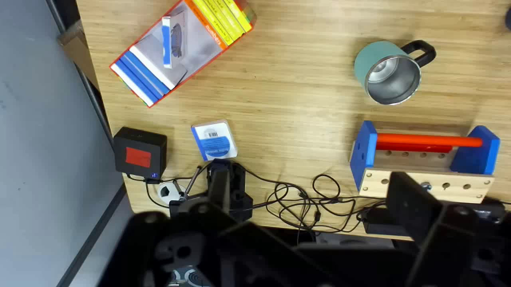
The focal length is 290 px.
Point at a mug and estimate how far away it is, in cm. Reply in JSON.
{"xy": [387, 70], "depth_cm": 60.0}
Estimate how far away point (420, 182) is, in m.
0.607
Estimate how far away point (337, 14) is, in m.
0.558
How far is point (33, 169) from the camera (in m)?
1.066
